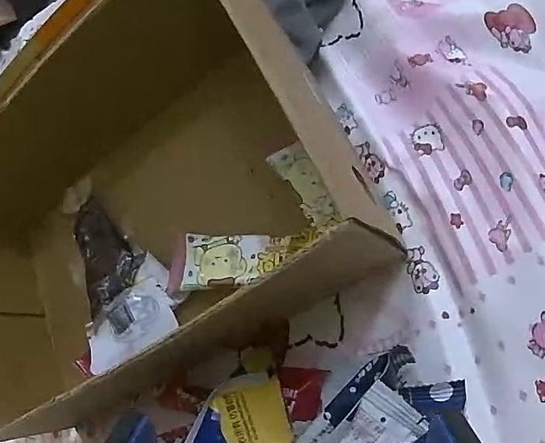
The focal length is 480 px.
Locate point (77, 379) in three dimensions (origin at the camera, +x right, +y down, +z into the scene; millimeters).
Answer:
(-148, 114, 326)

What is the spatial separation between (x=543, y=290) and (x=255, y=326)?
136 mm

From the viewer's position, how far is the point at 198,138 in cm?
31.3

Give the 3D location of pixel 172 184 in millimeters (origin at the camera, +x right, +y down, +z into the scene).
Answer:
(-66, -25, 315)

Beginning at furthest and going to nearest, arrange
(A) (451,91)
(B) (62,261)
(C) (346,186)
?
(B) (62,261) > (A) (451,91) > (C) (346,186)

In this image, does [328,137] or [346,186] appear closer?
[346,186]

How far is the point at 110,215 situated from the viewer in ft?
1.095

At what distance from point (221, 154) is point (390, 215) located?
0.116 m

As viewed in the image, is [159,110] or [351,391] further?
[159,110]

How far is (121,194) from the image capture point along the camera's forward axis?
33.7 cm

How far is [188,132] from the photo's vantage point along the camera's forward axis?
319 mm

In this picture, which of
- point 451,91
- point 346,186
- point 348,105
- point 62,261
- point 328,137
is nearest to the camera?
point 346,186

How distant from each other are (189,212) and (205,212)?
0.043ft

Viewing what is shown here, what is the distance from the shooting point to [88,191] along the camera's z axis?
350 millimetres

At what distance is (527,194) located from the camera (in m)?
0.197

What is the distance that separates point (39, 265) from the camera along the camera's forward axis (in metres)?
0.375

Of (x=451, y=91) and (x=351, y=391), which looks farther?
(x=451, y=91)

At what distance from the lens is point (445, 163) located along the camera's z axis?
23.3cm

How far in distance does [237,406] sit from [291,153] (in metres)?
0.138

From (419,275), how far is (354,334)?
43 mm

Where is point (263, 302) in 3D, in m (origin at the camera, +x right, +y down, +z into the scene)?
(-0.004, 0.032, 0.188)

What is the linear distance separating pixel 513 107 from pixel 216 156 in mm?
179

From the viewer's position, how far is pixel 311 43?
0.305 m
